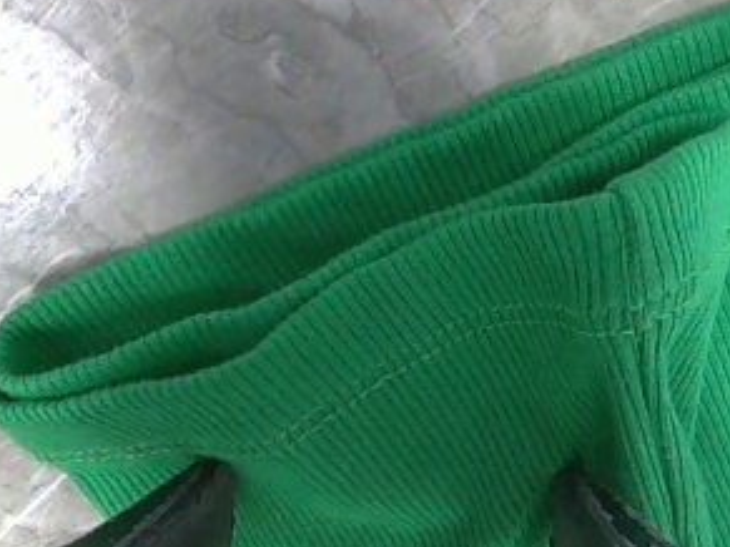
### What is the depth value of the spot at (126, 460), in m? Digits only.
0.151

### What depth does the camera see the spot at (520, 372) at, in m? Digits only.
0.150

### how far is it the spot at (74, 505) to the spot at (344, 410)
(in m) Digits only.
0.048

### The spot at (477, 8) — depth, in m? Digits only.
0.135

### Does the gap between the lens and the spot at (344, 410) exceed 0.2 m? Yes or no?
no

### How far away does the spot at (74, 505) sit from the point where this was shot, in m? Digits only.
0.157

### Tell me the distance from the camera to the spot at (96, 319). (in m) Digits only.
0.143

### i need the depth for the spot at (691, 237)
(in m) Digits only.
0.142

